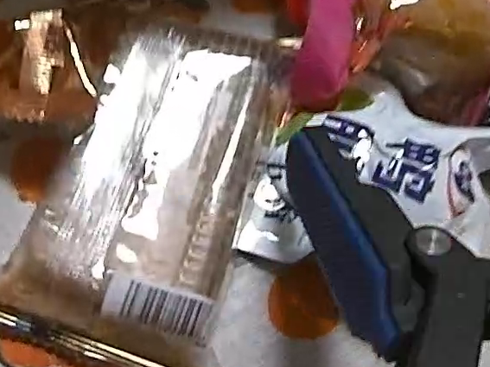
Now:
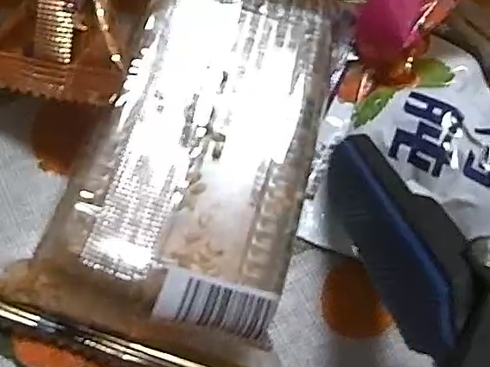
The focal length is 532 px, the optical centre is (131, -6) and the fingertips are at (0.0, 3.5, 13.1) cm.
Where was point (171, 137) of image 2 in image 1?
[121, 167]
